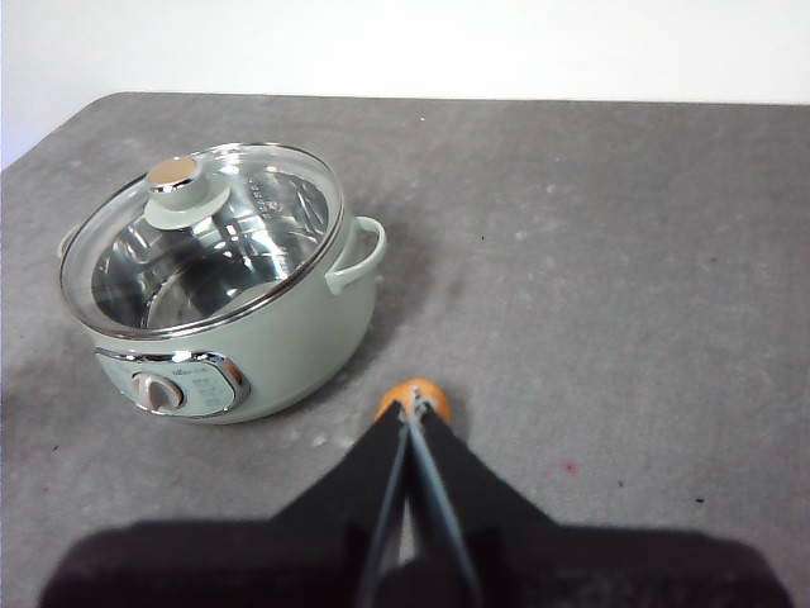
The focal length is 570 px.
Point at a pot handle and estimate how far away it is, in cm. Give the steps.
Pixel: (342, 278)
Edges: (339, 292), (377, 222)
Apparent span = sqrt((377 - 339)**2 + (292 - 222)**2) = 80 px
Actual span ~ 6.7 cm
Distance = focal length * actual span / apparent span = 570 * 6.7 / 80 = 47.7 cm
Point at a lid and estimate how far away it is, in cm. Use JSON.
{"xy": [211, 233], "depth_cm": 56.6}
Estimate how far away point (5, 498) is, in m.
0.490
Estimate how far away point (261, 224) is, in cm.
57.0
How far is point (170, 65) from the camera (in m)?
0.951
